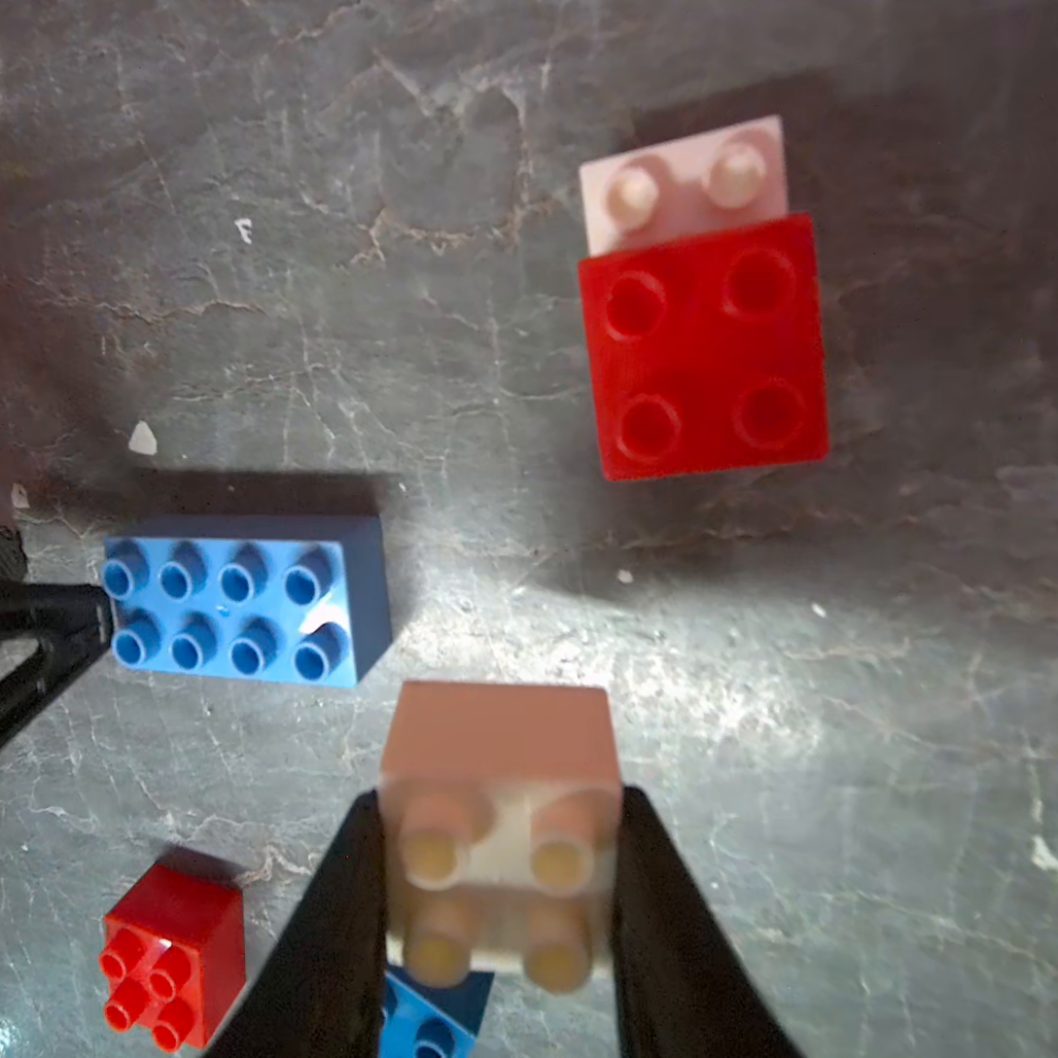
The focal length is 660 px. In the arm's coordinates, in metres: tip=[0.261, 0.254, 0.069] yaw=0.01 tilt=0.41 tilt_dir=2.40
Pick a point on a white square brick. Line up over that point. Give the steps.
White square brick: pixel (501, 902)
Spot straight below the gripper: (488, 838)
Gap right in the image ≈ 0.005 m
Gap up in the image ≈ -0.001 m
Image right, in the arm's axes = (cos(yaw), sin(yaw)) = (cos(0.01), sin(0.01)) = (1.000, 0.010)
Image up, in the arm's axes = (-sin(yaw), cos(yaw)) = (-0.010, 1.000)
Move = gap right × image right + gap up × image up = 0.005 × (1.000, 0.010) + (-0.001) × (-0.010, 1.000) = (0.005, -0.001) m
Target = tip + move = (0.261, 0.254) + (0.005, -0.001) = (0.266, 0.253) m
Distance to move = √(0.005² + (-0.001)²) = 0.005 m
Lined up already (within 0.02 m)? 0.005 < 0.02, so yes
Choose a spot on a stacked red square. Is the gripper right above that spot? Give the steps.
Stacked red square: pixel (705, 347)
Spot straight below the gripper: (488, 838)
Gap right in the image ≈ 0.026 m
Gap up in the image ≈ 0.066 m
Image right, in the arm's axes = (cos(yaw), sin(yaw)) = (cos(0.01), sin(0.01)) = (1.000, 0.010)
Image up, in the arm's axes = (-sin(yaw), cos(yaw)) = (-0.010, 1.000)
Move = gap right × image right + gap up × image up = 0.026 × (1.000, 0.010) + 0.066 × (-0.010, 1.000) = (0.025, 0.066) m
Target = tip + move = (0.261, 0.254) + (0.025, 0.066) = (0.286, 0.320) m
Distance to move = √(0.025² + 0.066²) = 0.071 m
Lined up (within 0.02 m)? 0.071 ≥ 0.02, so no
